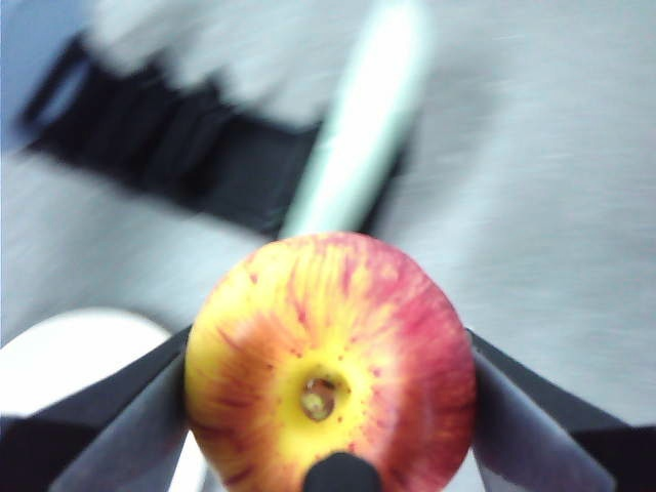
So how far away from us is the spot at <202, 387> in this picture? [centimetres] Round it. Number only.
10

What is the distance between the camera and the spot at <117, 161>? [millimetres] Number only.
405

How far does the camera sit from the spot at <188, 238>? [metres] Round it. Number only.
0.41

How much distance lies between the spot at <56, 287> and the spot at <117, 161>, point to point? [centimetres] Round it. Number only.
12

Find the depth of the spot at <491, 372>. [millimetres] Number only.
104

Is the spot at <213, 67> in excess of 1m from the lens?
No

